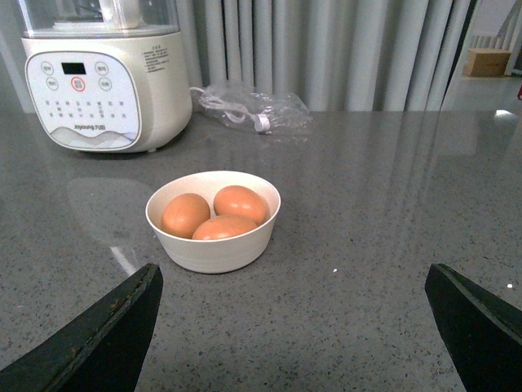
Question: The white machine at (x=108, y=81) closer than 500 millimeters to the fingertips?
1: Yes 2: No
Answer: 1

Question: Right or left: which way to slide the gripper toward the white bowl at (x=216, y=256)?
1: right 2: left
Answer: 2

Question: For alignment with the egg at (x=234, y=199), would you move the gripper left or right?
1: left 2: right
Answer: 1

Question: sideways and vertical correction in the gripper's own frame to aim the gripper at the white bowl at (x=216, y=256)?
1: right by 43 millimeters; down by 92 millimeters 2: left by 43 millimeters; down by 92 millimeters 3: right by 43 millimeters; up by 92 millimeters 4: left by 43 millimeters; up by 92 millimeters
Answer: 2

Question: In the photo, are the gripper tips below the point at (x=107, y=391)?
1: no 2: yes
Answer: 1

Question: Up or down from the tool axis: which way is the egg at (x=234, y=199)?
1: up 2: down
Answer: 2

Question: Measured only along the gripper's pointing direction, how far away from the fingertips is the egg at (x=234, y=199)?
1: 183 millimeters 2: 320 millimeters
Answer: 1

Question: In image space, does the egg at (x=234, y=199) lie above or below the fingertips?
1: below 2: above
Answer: 2

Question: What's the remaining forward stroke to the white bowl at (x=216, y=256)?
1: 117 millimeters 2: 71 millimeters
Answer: 1

